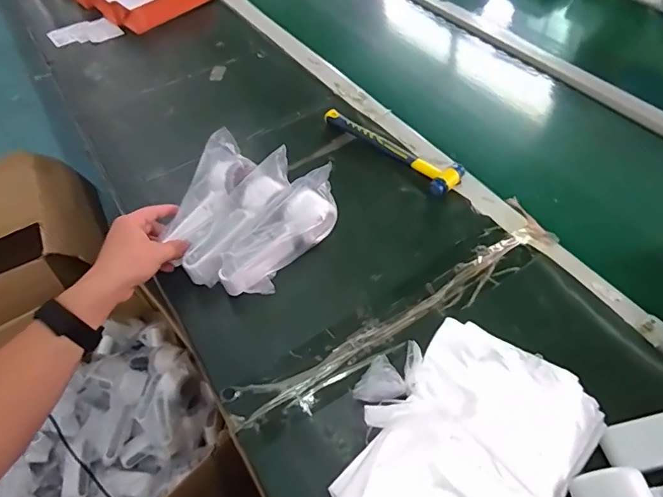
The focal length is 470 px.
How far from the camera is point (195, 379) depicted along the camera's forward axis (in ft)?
3.003

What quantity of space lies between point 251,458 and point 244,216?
278 mm

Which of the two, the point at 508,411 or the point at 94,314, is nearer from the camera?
the point at 508,411

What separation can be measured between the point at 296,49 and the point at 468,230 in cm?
60.6

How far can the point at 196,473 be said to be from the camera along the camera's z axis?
29.29 inches

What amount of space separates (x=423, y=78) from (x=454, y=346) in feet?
5.581

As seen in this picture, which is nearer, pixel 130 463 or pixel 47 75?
pixel 130 463

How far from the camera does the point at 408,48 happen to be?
1876 mm

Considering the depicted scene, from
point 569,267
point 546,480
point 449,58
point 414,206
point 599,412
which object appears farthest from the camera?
point 449,58

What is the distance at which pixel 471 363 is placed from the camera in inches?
17.48

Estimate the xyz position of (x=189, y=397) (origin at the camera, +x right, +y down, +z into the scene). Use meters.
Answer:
(-0.273, 0.286, 0.902)

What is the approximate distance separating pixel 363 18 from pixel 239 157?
140.3cm

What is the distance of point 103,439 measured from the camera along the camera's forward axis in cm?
85.5

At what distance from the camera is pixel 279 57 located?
904 mm

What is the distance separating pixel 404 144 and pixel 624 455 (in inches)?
18.94

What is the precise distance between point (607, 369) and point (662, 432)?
69 mm

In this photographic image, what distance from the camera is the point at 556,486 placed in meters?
0.387

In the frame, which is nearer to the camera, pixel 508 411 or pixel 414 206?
pixel 508 411

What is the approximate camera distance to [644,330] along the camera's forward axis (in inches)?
19.75

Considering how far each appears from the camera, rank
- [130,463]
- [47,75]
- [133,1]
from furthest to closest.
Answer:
[47,75]
[133,1]
[130,463]

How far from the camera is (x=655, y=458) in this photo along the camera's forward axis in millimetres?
404

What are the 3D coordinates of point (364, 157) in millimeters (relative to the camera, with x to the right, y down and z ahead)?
(50, -140, 708)

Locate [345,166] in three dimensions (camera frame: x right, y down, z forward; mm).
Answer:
(21, -123, 697)
